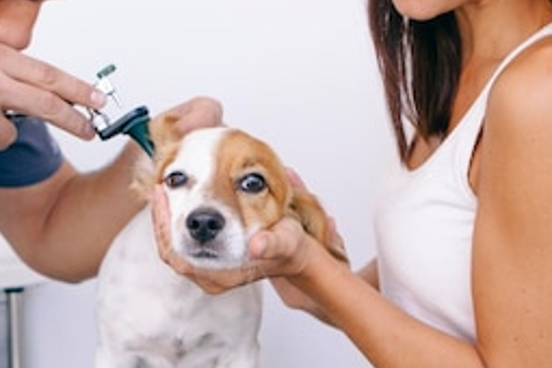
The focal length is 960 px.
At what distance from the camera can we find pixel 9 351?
5.78 feet

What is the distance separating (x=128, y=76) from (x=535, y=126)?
3.60 feet

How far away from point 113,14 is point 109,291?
705 mm

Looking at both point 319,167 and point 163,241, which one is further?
point 319,167

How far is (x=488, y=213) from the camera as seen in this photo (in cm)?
79

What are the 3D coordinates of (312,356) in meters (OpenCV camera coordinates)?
(0.06, 0.29, 1.64)

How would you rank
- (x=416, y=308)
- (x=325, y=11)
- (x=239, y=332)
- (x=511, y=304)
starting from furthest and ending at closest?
(x=325, y=11), (x=239, y=332), (x=416, y=308), (x=511, y=304)

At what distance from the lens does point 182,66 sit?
5.59 ft

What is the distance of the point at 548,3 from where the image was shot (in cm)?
90

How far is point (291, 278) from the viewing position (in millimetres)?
921

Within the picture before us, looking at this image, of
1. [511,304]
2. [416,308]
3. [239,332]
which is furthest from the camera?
[239,332]

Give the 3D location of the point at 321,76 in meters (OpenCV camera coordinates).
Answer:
(0.07, -0.18, 1.62)

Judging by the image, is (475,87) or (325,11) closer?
(475,87)

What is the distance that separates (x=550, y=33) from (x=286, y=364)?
38.1 inches

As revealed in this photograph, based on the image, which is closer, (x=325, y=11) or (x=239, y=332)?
(x=239, y=332)

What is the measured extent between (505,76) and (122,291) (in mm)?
611

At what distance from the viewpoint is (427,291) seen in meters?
0.89

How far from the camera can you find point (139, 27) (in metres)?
1.74

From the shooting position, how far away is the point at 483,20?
3.15ft

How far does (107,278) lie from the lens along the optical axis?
1240 mm

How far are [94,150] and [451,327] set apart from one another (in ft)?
3.39

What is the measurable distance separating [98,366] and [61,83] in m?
0.42

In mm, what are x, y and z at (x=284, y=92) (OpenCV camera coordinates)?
(13, -157, 1639)
